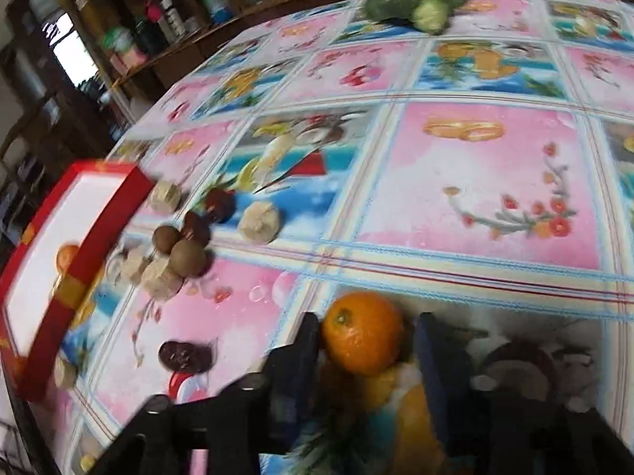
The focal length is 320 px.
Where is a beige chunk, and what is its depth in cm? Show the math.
Location: (260, 226)
Edges: (251, 241), (270, 202)
Apparent span = √((270 - 251)² + (241 - 202)²) = 43 px
Physical span ≈ 2.5 cm
Depth = focal length · physical span / apparent span = 320 · 2.5 / 43 = 18.6 cm
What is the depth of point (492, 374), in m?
0.111
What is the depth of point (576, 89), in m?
0.200
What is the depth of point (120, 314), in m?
0.180
